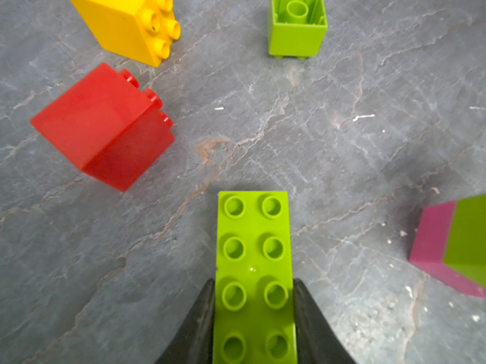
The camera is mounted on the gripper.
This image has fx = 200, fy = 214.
1. Out of the red brick at (102, 126) and point (339, 56), which is closer in?
(A) the red brick at (102, 126)
(B) point (339, 56)
A
2. What is the true 3D distance from the red brick at (102, 126) to the lime oblong lego brick at (254, 245)?
(A) 4 centimetres
(B) 8 centimetres
(C) 2 centimetres
(D) 1 centimetre
B
3. Could you estimate how far the lime oblong lego brick at (254, 245) is from the camera?
(A) 9 centimetres
(B) 5 centimetres
(C) 14 centimetres
(D) 23 centimetres
A
4. Less than 10 centimetres between the lens and point (52, 19)?
(A) Yes
(B) No
B
5. Please report the distance between the lens and point (345, 336).
(A) 13 centimetres
(B) 9 centimetres
B
6. Roughly how far is point (375, 149) from point (386, 321) in the actual scene?
(A) 6 centimetres
(B) 18 centimetres
(C) 9 centimetres
(D) 13 centimetres
C
